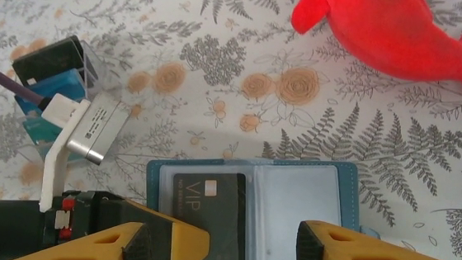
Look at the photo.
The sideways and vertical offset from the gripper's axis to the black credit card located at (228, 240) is 0.004 m to the right and 0.106 m down.
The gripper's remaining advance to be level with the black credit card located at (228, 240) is 0.100 m.
